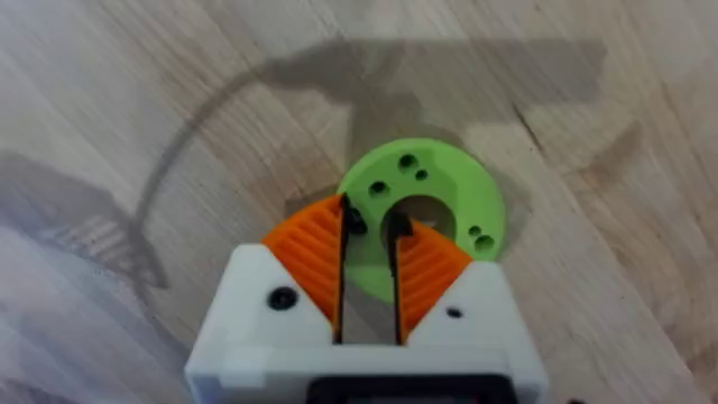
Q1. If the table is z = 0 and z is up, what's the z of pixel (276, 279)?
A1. 10.3cm

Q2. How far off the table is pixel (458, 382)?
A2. 14.0cm

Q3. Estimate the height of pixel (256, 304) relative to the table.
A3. 11.3cm

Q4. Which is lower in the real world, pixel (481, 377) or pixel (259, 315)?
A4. pixel (259, 315)

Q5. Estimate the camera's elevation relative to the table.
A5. 21.1cm

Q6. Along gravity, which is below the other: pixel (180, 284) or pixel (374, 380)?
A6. pixel (180, 284)

